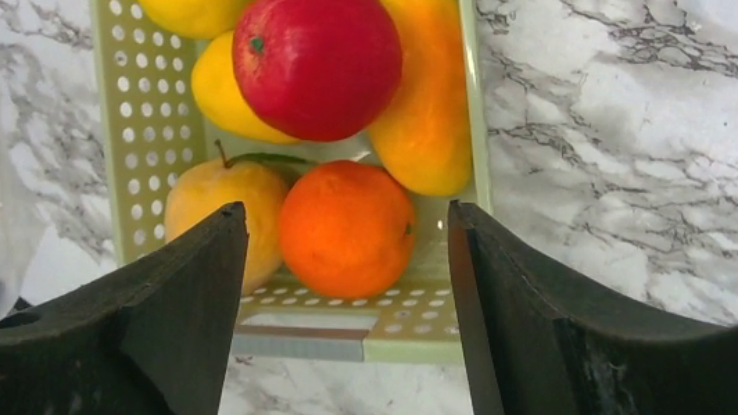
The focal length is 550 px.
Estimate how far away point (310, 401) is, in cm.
36.4
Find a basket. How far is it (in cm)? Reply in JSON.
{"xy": [158, 133], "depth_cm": 33.4}
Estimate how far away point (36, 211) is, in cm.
43.8
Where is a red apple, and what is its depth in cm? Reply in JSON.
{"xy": [318, 56], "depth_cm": 22.1}
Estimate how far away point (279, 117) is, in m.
0.238
